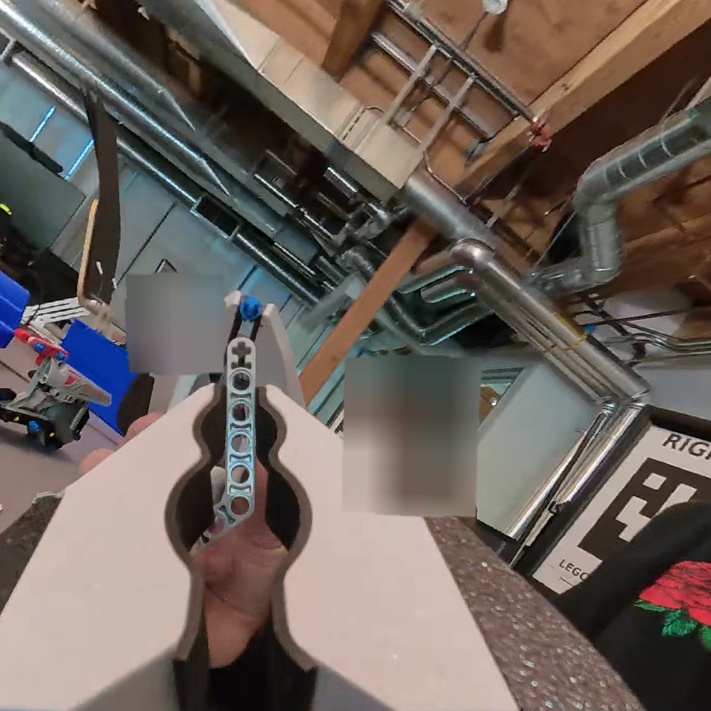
Question: Looking at this photo, what's the depth of the point at column 49, row 305? In feet, please. No need to be exact.
Answer: Depth: 4 ft.

Question: Looking at this photo, what's the depth of the point at column 417, row 46? In feet, please. No need to be exact.
Answer: Depth: 14 ft.

Question: Looking at this photo, what's the depth of the point at column 618, row 527? In feet, please. No need to be exact.
Answer: Depth: 3 ft.

Question: Looking at this photo, what's the depth of the point at column 558, row 167? In feet, please. No need to be exact.
Answer: Depth: 14 ft.

Question: Looking at this photo, what's the depth of the point at column 688, row 80? In feet, please. No need to be exact.
Answer: Depth: 11 ft.

Question: Looking at this photo, what's the depth of the point at column 639, row 13? In feet, please. No need to be exact.
Answer: Depth: 10 ft.

Question: Quick one: depth of the point at column 693, row 11? In feet, please. No need to be exact.
Answer: 9 ft.

Question: How long would a straight line from the point at column 417, row 46 to the point at column 639, row 13 be? In feet, please. No need to be exact.
Answer: About 5 ft.

